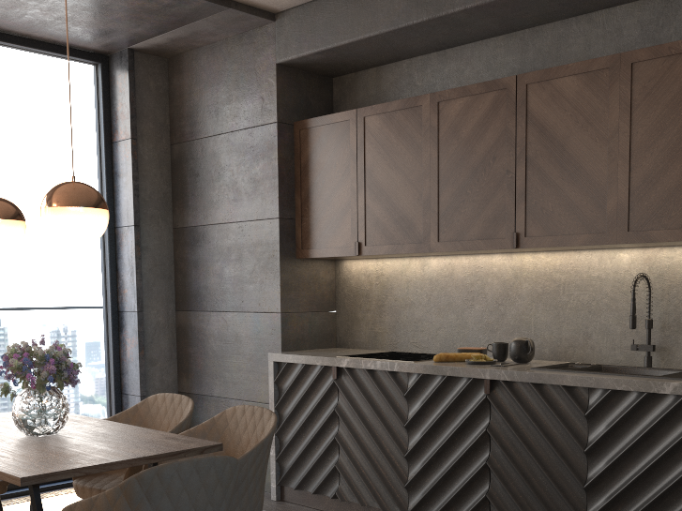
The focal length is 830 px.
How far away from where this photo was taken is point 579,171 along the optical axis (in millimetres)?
4004

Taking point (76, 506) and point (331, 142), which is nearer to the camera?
point (76, 506)

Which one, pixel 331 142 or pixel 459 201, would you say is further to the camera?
pixel 331 142

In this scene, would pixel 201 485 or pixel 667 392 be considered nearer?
pixel 201 485

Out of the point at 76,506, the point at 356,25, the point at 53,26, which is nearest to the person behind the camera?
the point at 76,506

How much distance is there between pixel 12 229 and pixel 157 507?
1663 millimetres

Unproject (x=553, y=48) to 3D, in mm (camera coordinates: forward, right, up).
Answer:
(4531, 1135, 1093)

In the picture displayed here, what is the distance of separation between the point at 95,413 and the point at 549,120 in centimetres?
381

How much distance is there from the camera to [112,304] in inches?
240

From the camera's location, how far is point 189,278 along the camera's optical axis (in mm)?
6074

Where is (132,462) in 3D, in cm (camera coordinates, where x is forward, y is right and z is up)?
(286, -72, -72)

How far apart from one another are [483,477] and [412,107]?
2.09 meters

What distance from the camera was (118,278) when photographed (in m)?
6.13

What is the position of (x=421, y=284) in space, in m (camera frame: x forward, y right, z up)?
(5.14, 0.50, -0.18)

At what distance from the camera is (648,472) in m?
3.43

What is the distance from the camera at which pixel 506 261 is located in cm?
470

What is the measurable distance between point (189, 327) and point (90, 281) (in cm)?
76

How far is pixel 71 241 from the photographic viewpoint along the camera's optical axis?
123 inches

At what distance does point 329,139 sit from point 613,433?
2.59 metres

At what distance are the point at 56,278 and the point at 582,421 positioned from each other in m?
3.81

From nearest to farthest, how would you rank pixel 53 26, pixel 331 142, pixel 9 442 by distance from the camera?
pixel 9 442 → pixel 331 142 → pixel 53 26

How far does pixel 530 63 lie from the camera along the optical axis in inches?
182

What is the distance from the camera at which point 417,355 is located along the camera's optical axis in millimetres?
4869
